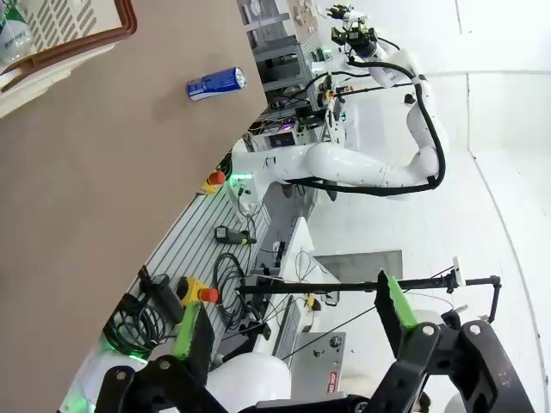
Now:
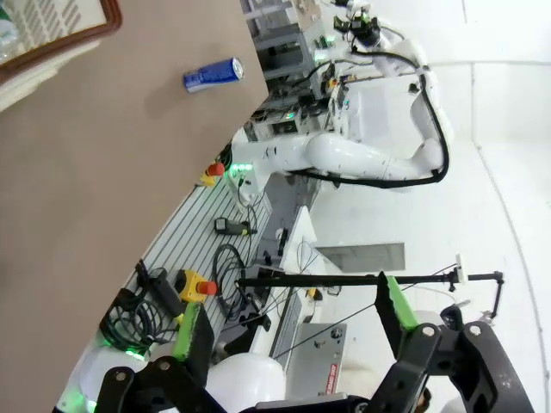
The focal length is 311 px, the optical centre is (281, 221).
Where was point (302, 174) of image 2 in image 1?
[300, 183]
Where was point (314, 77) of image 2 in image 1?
[311, 89]
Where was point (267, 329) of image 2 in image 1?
[267, 338]
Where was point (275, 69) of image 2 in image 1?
[272, 81]
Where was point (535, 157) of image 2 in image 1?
[530, 165]
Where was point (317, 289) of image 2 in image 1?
[315, 299]
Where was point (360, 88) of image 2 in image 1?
[356, 99]
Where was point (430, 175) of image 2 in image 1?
[426, 181]
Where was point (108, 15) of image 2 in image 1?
[123, 19]
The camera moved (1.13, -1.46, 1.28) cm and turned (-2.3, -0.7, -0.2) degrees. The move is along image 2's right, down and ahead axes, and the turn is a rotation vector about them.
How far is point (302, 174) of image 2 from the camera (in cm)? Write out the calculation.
Match in image 1: (300, 183)
Lens distortion: small
Corrected for the turn = (300, 183) rotated by (2.3, 0.7, 0.2) degrees = (304, 170)
Shift in y = 170 - 174 = -4 px, too small to triangulate
Estimated depth ≈ 104.7 cm
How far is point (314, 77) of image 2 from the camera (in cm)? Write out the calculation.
Match in image 1: (311, 89)
Lens distortion: too large to triangulate
Estimated depth ≈ 246.1 cm
